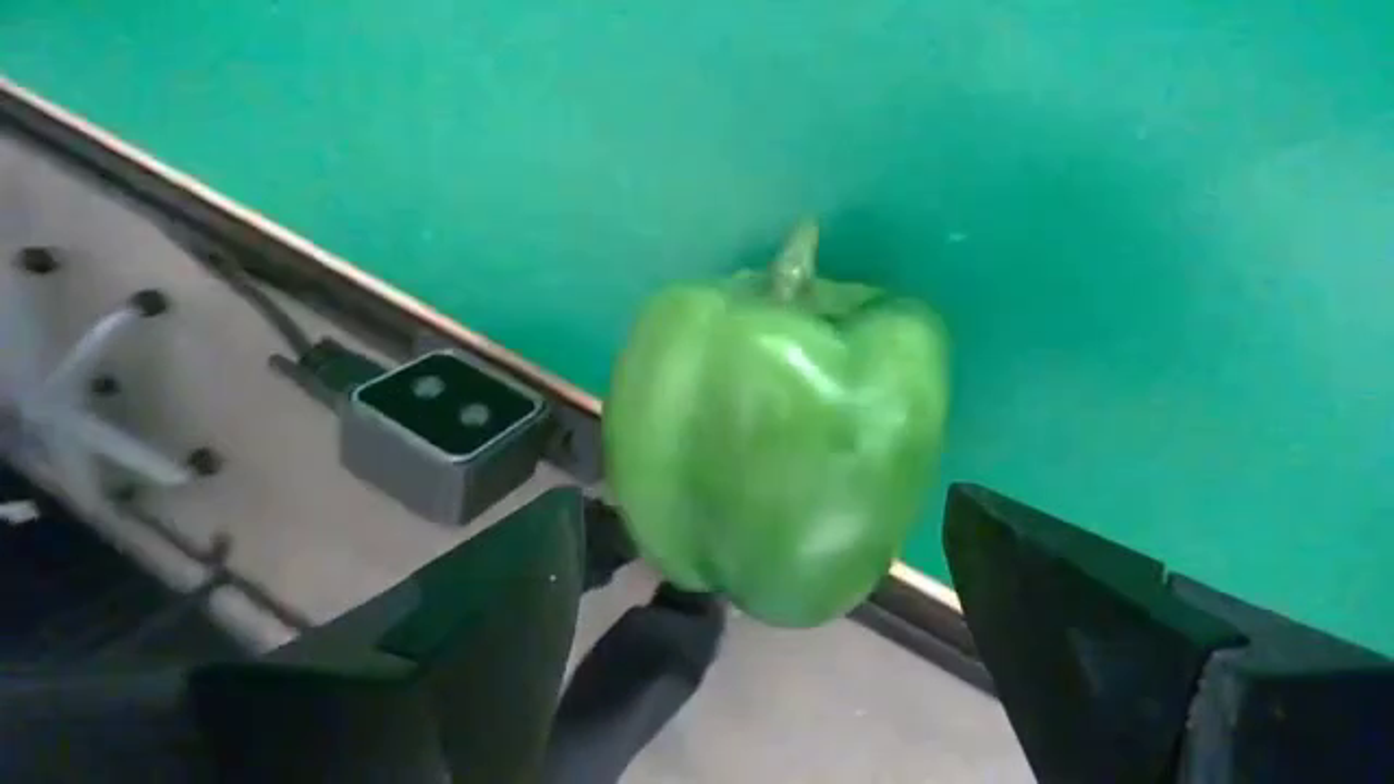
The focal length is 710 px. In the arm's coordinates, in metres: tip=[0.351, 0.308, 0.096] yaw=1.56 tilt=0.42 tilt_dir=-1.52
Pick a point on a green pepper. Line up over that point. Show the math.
Green pepper: pixel (776, 454)
Spot straight below the gripper: (824, 437)
Offset right in the picture ≈ -0.009 m
Offset up in the picture ≈ -0.004 m
Picture right, in the arm's axes = (cos(yaw), sin(yaw)) = (cos(1.56), sin(1.56)) = (0.011, 1.000)
Picture up, in the arm's axes = (-sin(yaw), cos(yaw)) = (-1.000, 0.011)
Move = offset right × picture right + offset up × picture up = -0.009 × (0.011, 1.000) + (-0.004) × (-1.000, 0.011) = (0.004, -0.009) m
Target = tip + move = (0.351, 0.308) + (0.004, -0.009) = (0.355, 0.299) m
Distance to move = √(0.004² + (-0.009)²) = 0.010 m
Lined up to begin with (within 0.02 m)? 0.010 < 0.02, so yes
